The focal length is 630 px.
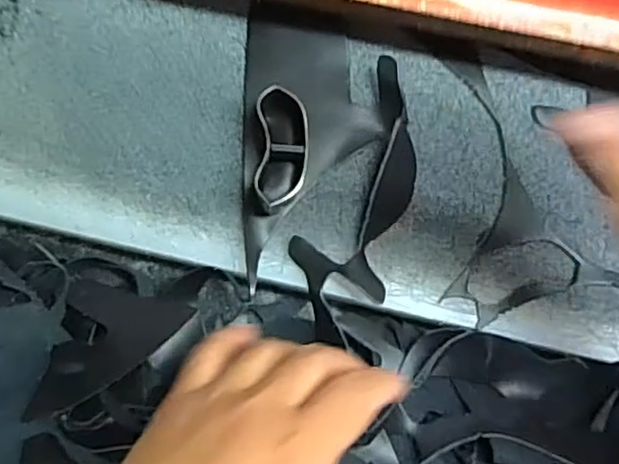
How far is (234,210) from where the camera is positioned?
439 millimetres

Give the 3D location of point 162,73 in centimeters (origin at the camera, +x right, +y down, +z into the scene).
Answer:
(-10.8, -11.8, 44.8)

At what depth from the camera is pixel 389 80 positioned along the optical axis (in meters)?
0.44

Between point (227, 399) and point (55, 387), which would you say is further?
point (55, 387)

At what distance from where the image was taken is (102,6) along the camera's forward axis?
45.3 centimetres

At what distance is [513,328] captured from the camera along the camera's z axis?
0.44 metres

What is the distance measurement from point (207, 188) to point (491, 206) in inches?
7.83

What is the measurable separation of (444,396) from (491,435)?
1.42 inches

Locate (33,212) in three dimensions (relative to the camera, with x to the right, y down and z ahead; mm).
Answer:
(-190, -15, 429)

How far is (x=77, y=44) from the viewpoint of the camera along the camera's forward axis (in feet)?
1.47

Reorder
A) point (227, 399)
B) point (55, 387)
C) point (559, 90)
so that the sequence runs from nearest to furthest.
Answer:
point (227, 399)
point (55, 387)
point (559, 90)

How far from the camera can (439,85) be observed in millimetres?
463

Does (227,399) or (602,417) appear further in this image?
(602,417)

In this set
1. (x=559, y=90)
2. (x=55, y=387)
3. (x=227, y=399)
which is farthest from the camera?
(x=559, y=90)

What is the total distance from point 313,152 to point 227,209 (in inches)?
2.88

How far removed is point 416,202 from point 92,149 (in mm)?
230

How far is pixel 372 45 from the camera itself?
1.523 ft

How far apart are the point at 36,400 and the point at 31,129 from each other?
18.1 centimetres

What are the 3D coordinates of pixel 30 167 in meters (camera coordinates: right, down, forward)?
(-0.196, -0.046, 0.432)

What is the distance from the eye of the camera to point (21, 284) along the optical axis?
1.379 feet

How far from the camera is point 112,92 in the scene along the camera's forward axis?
0.44 m

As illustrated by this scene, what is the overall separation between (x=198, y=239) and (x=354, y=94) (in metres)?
0.15
